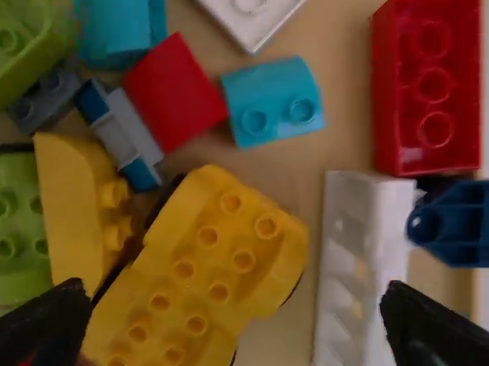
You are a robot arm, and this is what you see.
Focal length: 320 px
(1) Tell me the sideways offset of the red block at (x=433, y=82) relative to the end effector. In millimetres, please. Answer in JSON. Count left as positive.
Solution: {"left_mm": -74}
